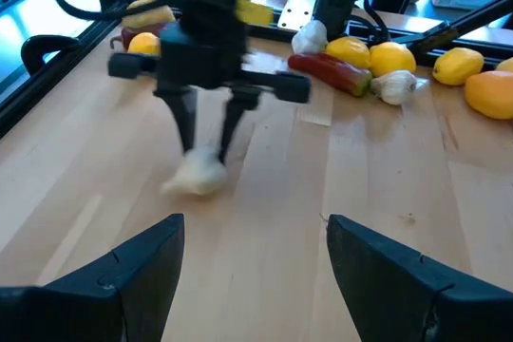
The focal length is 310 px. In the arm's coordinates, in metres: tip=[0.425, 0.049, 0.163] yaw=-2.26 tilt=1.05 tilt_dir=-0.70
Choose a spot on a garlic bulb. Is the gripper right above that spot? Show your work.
Garlic bulb: pixel (199, 176)
Spot straight below the gripper: (239, 339)
Error right in the image ~ -0.039 m
Error up in the image ~ 0.139 m
Image right, in the arm's axes = (cos(yaw), sin(yaw)) = (cos(-2.26), sin(-2.26)) = (-0.636, -0.772)
Image up, in the arm's axes = (-sin(yaw), cos(yaw)) = (0.772, -0.636)
Move = error right * image right + error up * image up = -0.039 * (-0.636, -0.772) + 0.139 * (0.772, -0.636) = (0.132, -0.058) m
New position = tip + move = (0.425, 0.049) + (0.132, -0.058) = (0.557, -0.009) m
Distance to move = sqrt(0.132**2 + (-0.058)**2) = 0.144 m
Lined up (within 0.02 m)? 0.144 >= 0.02, so no
